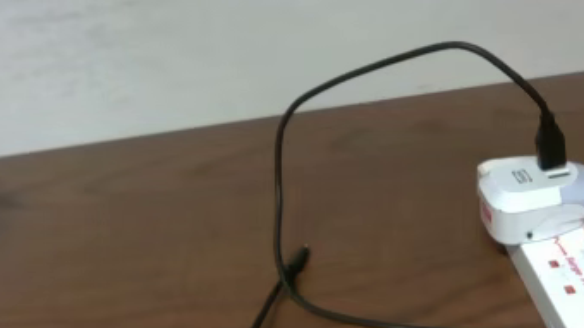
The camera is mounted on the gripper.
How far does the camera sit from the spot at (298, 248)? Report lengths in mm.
The spot at (298, 248) sits about 401 mm away.

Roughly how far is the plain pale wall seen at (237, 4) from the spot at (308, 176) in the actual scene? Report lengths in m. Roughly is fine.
Roughly 0.19 m in a straight line.

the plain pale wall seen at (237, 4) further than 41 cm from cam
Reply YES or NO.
YES

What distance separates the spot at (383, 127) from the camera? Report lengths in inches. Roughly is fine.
I'd say 21 in.

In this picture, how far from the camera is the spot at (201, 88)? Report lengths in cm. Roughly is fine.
About 60 cm from the camera.

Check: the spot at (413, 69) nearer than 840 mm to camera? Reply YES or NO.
YES

